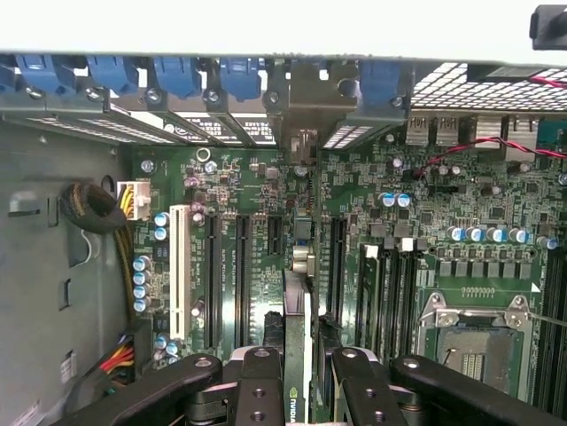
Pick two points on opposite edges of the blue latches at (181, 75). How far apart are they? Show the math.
True size ≈ 1.2 cm
Opposite edges: (158, 80), (198, 72)
Size in pixels = √((198 − 158)² + (80 − 72)²) = 41 px
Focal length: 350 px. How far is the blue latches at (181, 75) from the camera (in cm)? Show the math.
Depth = focal length × true size ÷ size in pixels = 350 × 1.2 ÷ 41 = 10.2 cm
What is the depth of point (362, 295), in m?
0.230
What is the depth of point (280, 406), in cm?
7.7
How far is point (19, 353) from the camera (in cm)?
14.7
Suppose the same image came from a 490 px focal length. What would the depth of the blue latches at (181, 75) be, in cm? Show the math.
Depth = focal length × true size ÷ size in pixels = 490 × 1.2 ÷ 41 = 14.3 cm
